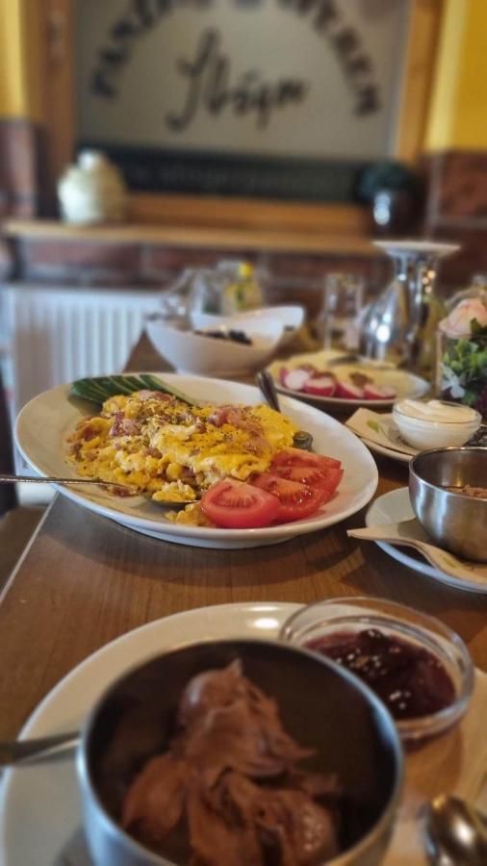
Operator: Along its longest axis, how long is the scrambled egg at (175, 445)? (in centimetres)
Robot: 17.4 cm
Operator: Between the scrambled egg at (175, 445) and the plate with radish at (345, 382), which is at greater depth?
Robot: the plate with radish
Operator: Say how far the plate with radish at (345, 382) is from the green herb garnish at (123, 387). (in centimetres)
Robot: 23.7 cm
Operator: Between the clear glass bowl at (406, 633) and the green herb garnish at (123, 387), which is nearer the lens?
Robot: the clear glass bowl
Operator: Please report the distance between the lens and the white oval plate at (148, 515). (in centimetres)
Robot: 67.8 cm
